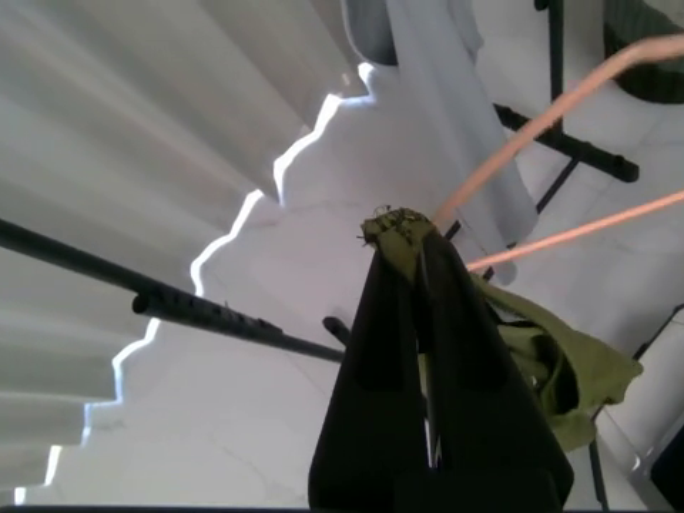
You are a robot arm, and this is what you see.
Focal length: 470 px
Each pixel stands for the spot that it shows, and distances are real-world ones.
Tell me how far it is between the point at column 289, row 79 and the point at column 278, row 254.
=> 0.50 metres
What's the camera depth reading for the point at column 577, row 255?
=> 1.03 metres
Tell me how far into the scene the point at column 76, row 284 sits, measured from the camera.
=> 1.21 metres
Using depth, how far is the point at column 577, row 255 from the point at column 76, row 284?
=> 1.23 metres
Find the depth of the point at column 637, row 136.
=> 1.06 metres
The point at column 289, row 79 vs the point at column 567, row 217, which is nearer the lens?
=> the point at column 567, row 217
